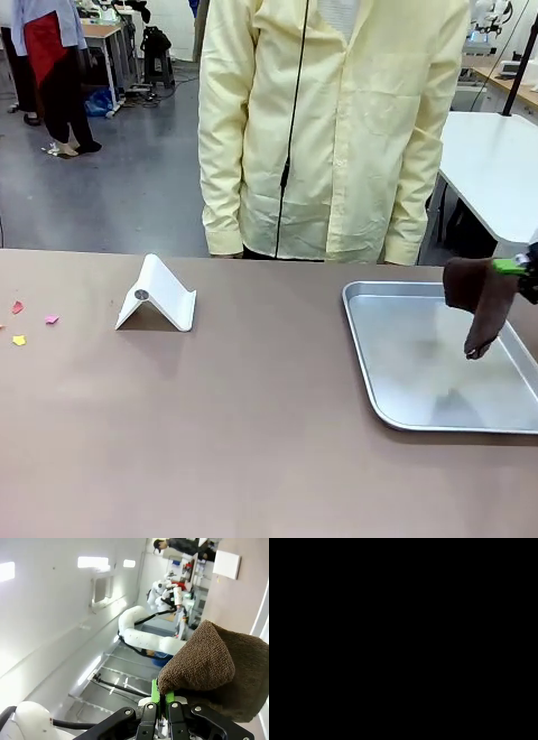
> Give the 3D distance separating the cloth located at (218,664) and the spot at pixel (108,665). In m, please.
4.13 metres
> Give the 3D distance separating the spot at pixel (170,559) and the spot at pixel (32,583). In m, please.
5.12 metres
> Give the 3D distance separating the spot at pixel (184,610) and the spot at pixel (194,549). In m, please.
1.10 metres
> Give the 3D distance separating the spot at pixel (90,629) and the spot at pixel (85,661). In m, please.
0.72 metres
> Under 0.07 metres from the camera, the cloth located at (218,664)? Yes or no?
No
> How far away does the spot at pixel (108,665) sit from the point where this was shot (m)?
4.13 metres
